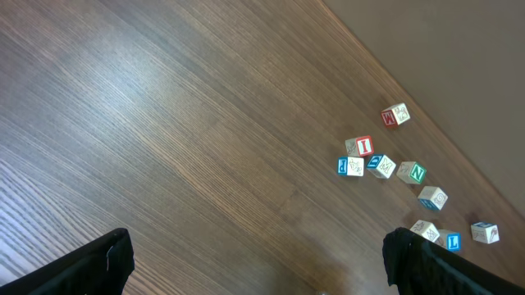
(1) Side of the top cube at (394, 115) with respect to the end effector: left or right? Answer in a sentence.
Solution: Relative to the end effector, the top cube at (394, 115) falls on the right.
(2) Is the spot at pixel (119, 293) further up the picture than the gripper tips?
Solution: No.
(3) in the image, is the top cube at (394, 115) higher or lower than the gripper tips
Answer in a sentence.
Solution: The top cube at (394, 115) is higher in the image.
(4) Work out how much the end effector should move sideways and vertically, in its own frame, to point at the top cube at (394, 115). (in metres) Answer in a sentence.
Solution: To line the gripper up with the top cube at (394, 115) in its own frame, it should move 0.228 m to the right and 0.079 m down.
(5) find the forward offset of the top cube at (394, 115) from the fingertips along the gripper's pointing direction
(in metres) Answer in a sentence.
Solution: Ignoring sideways offset, the top cube at (394, 115) is ahead of the fingertips along the approach axis by 0.367 m.
